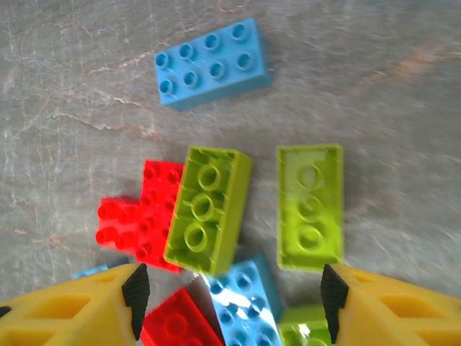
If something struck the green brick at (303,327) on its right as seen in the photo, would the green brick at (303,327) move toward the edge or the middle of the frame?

the middle

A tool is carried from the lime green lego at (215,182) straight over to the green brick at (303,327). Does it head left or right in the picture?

right

